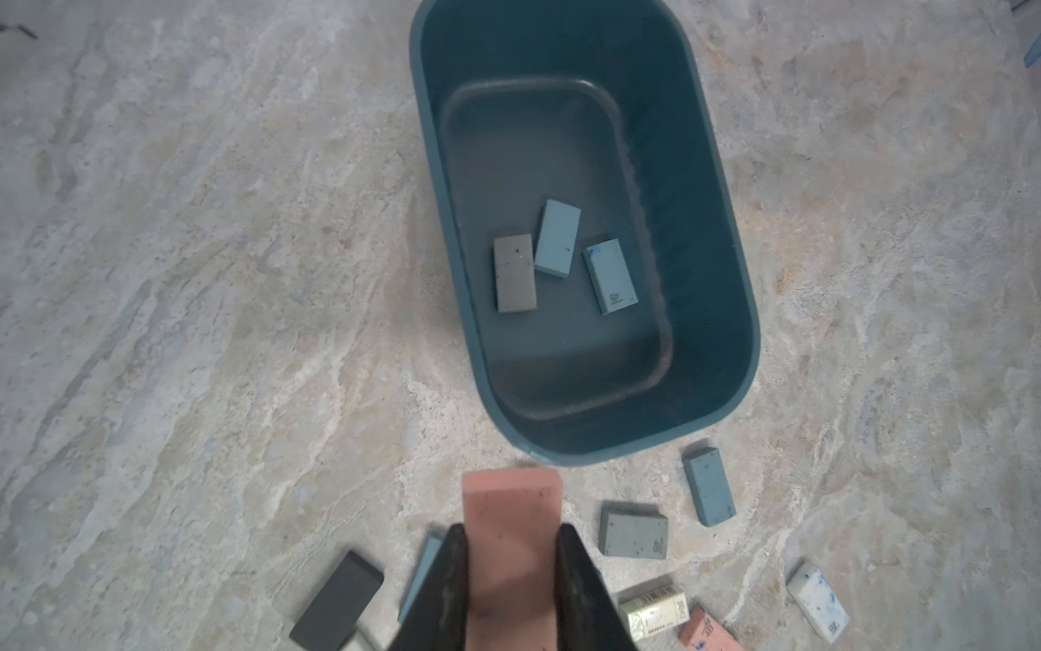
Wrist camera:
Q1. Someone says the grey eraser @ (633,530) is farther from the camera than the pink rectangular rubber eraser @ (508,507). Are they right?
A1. yes

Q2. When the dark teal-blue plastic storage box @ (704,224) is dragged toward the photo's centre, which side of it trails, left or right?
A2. right

